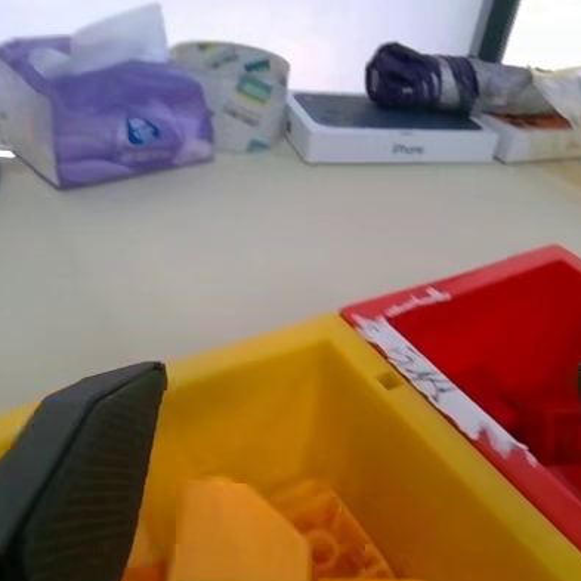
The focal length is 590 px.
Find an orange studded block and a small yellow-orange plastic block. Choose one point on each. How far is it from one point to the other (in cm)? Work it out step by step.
Orange studded block: pixel (342, 549), depth ≈ 18.3 cm
Small yellow-orange plastic block: pixel (240, 568), depth ≈ 13.2 cm
Difference across the image ≈ 2.9 cm
Depth difference = 18.3 − 13.2 = 5.1 cm
Straight-line distance = √(difference across the image² + depth difference²) = √(2.9² + 5.1²) = 5.9 cm
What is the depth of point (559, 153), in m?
0.543
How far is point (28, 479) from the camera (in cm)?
6.3
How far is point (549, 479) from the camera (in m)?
0.148
